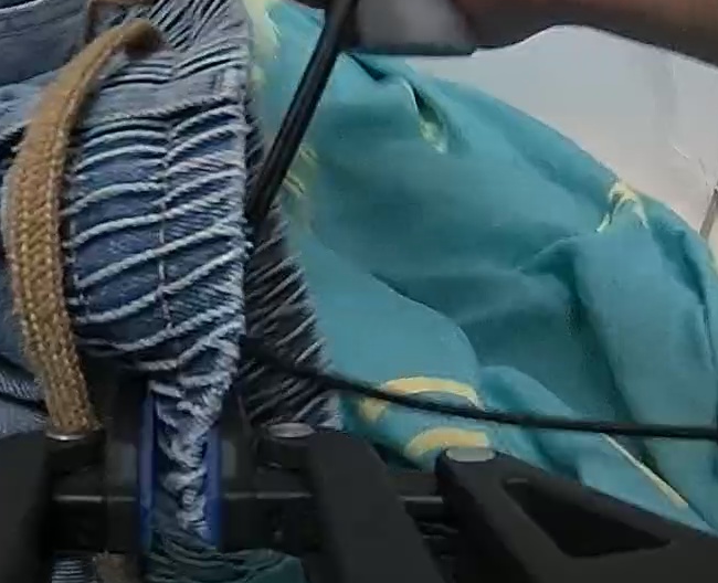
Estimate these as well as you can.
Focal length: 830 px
[request] Distance from the surface at (379, 540) to the surface at (404, 98) (inches)?
[reply] They're about 17.2 inches apart.
[request] From the camera's viewpoint, is the surface at (594, 133) closer in than the surface at (341, 150)? True or false?
[reply] False.
[request] Estimate the camera's range to the surface at (83, 488). In inches, please.
[reply] 3.8 inches, roughly.
[request] Is the surface at (710, 346) more in the foreground than the surface at (413, 160)? True or false?
[reply] True.
[request] depth of the surface at (379, 540)
In inches, please.
[reply] Estimated at 3.2 inches.
[request] Give the depth of the surface at (404, 98) relative to the camera. In inches, please.
[reply] Around 19.5 inches.
[request] distance from the surface at (341, 150) to the surface at (710, 346) (inches)?
[reply] It's about 7.9 inches.
